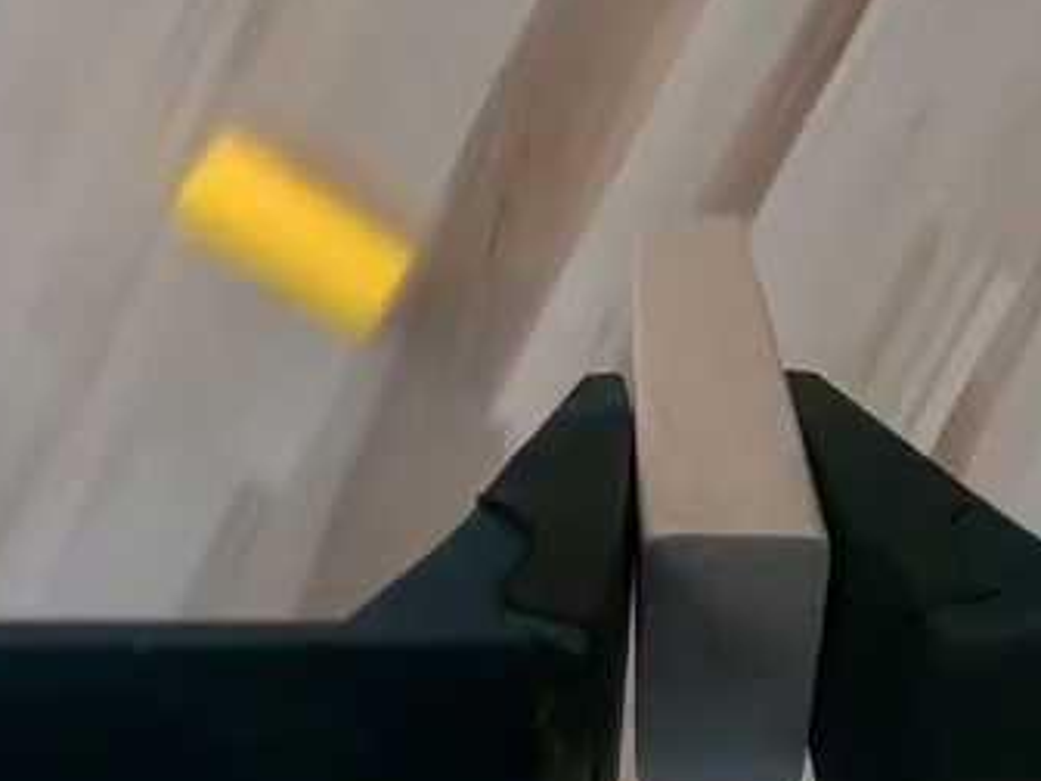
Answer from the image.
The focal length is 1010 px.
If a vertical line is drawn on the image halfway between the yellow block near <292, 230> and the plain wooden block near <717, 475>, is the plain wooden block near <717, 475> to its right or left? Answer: right
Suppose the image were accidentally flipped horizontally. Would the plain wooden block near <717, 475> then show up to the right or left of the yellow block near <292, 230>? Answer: left
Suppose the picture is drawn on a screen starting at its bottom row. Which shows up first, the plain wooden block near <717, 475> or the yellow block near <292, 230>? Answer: the plain wooden block
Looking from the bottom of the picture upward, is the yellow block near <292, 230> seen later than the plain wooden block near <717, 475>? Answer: yes
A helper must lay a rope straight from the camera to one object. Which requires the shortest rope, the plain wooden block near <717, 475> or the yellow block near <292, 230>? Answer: the plain wooden block
